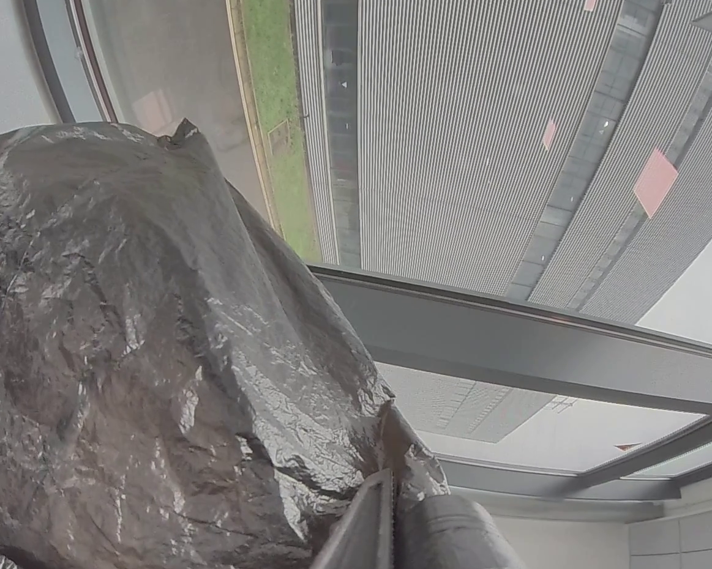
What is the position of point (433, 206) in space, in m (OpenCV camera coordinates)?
(0.132, -0.137, 0.537)

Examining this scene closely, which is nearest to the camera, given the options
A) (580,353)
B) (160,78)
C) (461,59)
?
(461,59)

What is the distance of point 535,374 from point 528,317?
0.440ft

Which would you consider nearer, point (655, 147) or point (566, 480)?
point (655, 147)

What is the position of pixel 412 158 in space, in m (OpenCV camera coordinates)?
(0.087, -0.201, 0.484)

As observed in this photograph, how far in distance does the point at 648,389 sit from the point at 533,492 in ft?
5.389

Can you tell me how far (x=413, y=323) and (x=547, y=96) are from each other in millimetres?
459

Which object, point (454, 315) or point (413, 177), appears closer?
point (413, 177)

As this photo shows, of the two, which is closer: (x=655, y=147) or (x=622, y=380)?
(x=655, y=147)

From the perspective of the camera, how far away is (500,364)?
22.08 inches

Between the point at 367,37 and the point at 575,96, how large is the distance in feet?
1.029

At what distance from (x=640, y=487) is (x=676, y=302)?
2.252 m

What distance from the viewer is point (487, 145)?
17.20 inches

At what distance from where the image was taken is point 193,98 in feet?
1.600

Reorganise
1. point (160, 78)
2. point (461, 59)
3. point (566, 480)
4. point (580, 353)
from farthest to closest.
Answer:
1. point (566, 480)
2. point (580, 353)
3. point (160, 78)
4. point (461, 59)

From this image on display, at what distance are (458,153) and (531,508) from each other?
2.418m

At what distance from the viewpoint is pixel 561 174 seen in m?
0.456

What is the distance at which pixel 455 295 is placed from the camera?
0.659m

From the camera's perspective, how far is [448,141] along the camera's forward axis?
446 millimetres

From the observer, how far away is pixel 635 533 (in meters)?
1.588

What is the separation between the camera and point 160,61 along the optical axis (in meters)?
0.442

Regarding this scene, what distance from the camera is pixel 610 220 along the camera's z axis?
1.570 feet

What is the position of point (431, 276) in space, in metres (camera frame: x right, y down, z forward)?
(0.160, -0.018, 0.660)
